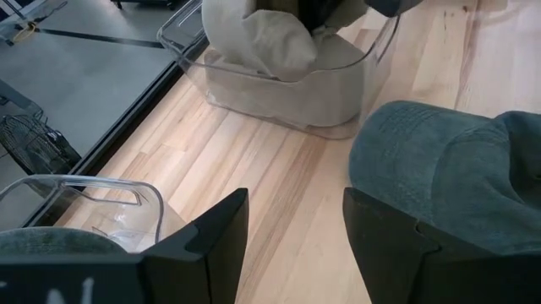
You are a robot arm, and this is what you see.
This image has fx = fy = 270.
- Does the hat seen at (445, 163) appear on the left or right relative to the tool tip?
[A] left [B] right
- [B] right
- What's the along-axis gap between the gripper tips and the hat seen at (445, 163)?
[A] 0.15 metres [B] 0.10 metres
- [B] 0.10 metres
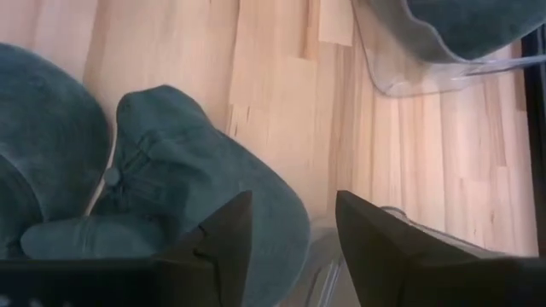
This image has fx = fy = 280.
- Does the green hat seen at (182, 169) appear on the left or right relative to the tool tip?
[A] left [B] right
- [A] left
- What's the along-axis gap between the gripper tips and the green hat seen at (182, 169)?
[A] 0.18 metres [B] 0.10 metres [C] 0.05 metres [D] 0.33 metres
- [B] 0.10 metres
